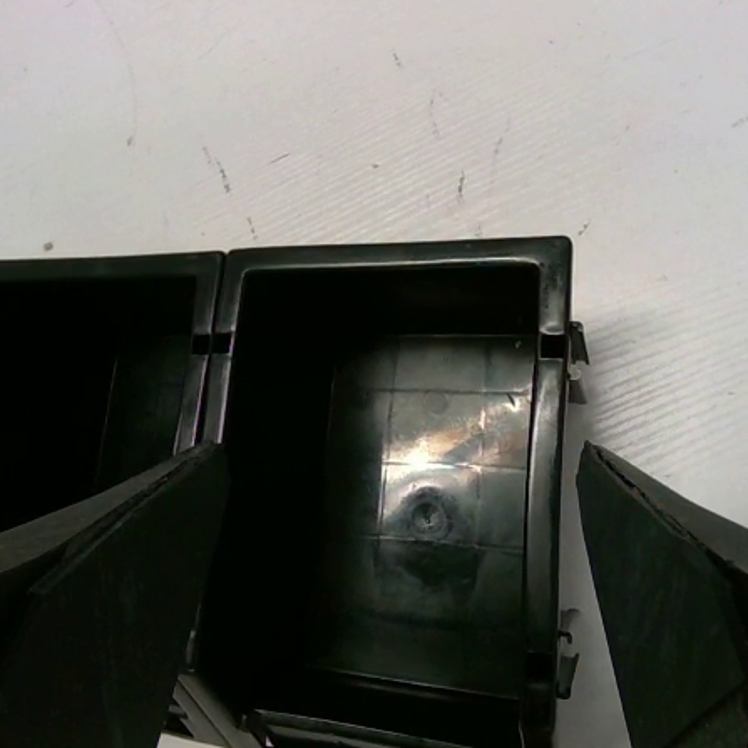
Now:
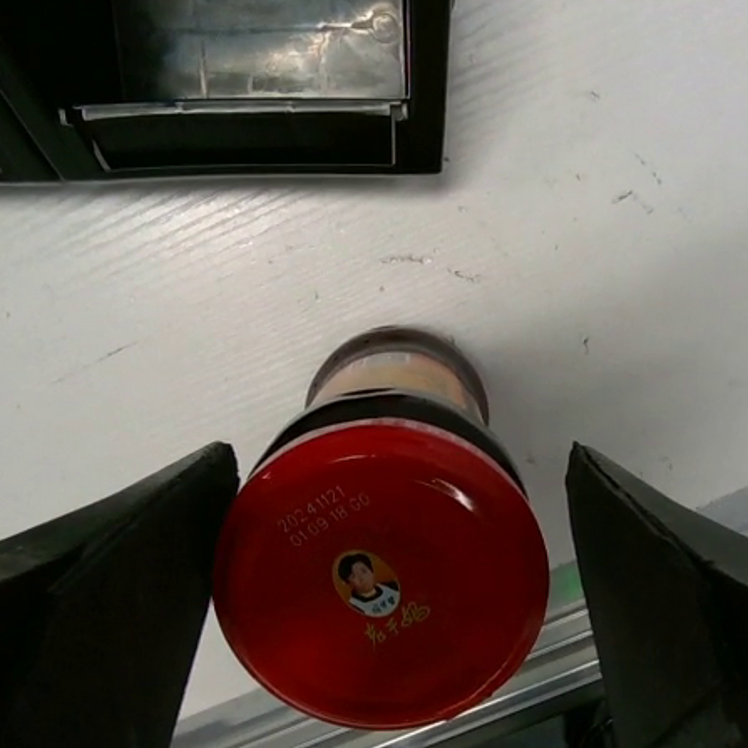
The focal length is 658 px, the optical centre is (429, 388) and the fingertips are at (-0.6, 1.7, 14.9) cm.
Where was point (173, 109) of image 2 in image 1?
[329, 735]
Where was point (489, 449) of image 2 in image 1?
out of view
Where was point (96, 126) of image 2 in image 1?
[269, 723]
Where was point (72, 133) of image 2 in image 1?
[248, 734]
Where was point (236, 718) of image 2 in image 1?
out of view
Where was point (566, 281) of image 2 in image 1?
out of view
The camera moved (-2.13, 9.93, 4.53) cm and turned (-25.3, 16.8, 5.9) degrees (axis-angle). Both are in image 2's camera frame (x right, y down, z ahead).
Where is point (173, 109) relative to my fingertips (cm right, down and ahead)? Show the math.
In image 1: (329, 735)
Lens distortion: small
Without the rotation = (329, 735) rotated by (25.3, -16.8, -5.9) degrees = (162, 446)
Shift in y = 446 - 109 = 337 px
Pixels from centre = 446 - 388 = 58 px
Depth = (focal length * move down - pixels from centre * move ahead) / shift = (658 * 9.93 - 58 * 4.53) / 337 = (6533.94 - 262.74) / 337 = 6271.2 / 337 = 18.6 cm
Right of the camera = (x - centre x) * depth / focal length = (173 - 429) * 18.6 / 658 = -7.2 cm
Down from the camera = (y - centre y) * depth / focal length = (109 - 388) * 18.6 / 658 = -7.9 cm
From the fingertips = (right, down, depth) - fingertips = (-7.2, -7.9, 18.6) - (-0.6, 1.7, 14.9) = (-6.6, -9.6, 3.7) cm
If I closed now, would that point be between the fingertips? no
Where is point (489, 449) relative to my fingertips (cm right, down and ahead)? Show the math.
In image 1: out of view, so can't triangulate
Depth: about 13.6 cm
Right of the camera = (x - centre x) * depth / focal length = (489 - 429) * 13.6 / 658 = 1.2 cm
Down from the camera = (y - centre y) * depth / focal length = (449 - 388) * 13.6 / 658 = 1.3 cm
From the fingertips = (right, down, depth) - fingertips = (1.2, 1.3, 13.6) - (-0.6, 1.7, 14.9) = (1.8, -0.4, -1.3) cm
If I closed now, would that point be between the fingertips? maybe
